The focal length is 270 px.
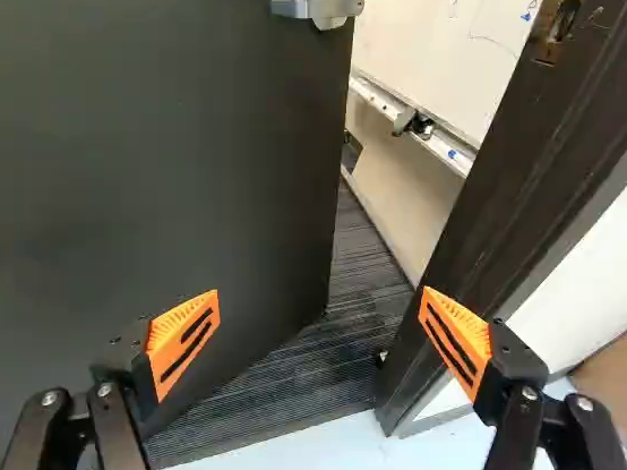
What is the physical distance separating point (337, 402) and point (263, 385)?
252 millimetres

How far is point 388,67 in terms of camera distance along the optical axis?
103.3cm

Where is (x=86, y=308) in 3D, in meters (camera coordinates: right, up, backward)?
(-0.388, -0.126, -0.455)

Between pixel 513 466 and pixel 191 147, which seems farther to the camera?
pixel 191 147

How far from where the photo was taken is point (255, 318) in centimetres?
81.1

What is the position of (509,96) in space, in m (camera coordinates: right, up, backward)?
(0.213, 0.150, -0.287)

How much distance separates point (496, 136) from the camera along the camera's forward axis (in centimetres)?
31.1

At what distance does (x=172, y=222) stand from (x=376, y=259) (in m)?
1.043

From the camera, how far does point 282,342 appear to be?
40.03 inches

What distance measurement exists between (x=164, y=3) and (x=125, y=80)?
10.6cm

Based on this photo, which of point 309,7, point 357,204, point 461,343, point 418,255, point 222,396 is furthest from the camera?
point 357,204

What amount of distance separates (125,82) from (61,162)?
0.130m

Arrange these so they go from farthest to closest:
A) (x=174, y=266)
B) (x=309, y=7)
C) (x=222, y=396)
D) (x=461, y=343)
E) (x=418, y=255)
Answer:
(x=418, y=255)
(x=222, y=396)
(x=174, y=266)
(x=309, y=7)
(x=461, y=343)

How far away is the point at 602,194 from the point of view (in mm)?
236

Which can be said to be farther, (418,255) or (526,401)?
(418,255)

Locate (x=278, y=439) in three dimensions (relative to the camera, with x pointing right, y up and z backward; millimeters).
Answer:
(-102, -602, -790)

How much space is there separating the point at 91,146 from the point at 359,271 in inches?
43.78

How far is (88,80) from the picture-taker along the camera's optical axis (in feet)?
1.028

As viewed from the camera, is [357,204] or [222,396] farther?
[357,204]

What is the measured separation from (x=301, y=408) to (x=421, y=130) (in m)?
0.977

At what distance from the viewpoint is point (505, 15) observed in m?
0.587

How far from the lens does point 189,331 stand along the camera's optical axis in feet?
0.481

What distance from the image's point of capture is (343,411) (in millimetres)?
857
